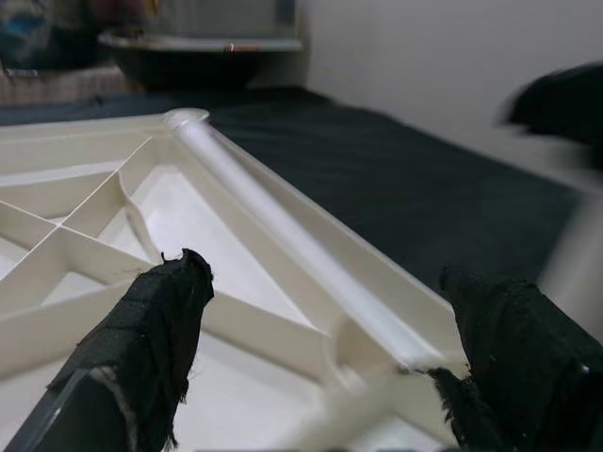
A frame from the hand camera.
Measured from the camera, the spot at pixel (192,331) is 9.1 cm away.
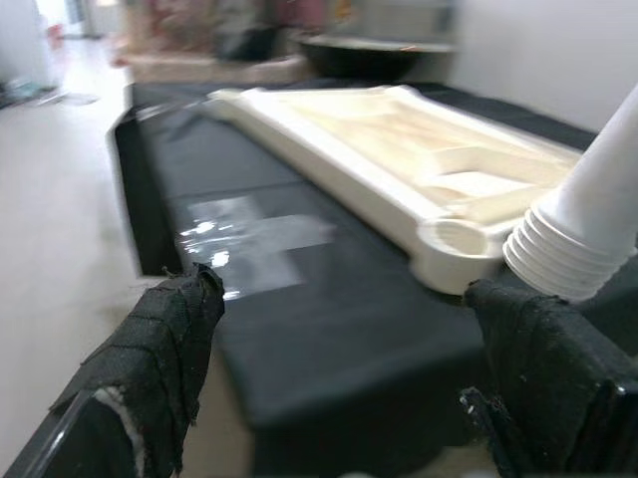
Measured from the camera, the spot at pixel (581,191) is 22.0 cm away.
